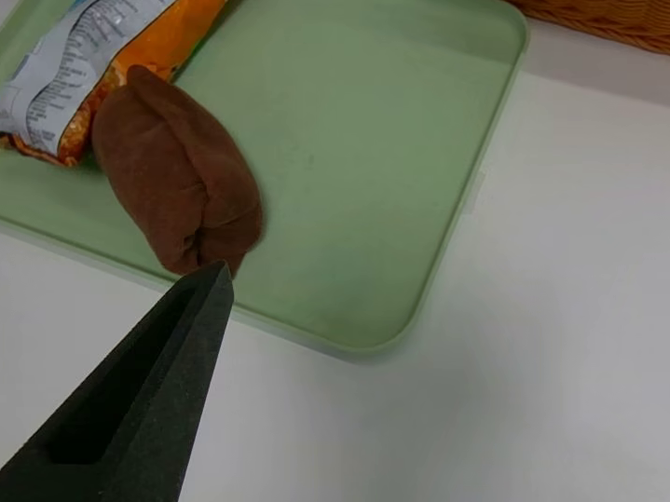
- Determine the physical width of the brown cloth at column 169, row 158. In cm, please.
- 7.1cm
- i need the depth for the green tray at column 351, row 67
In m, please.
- 0.416m
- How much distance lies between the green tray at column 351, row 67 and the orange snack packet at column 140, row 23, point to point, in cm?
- 13.7cm
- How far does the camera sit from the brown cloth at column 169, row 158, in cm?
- 32.1cm
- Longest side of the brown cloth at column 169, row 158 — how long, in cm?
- 12.2cm
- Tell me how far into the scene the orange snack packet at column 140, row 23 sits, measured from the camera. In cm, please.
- 38.4cm
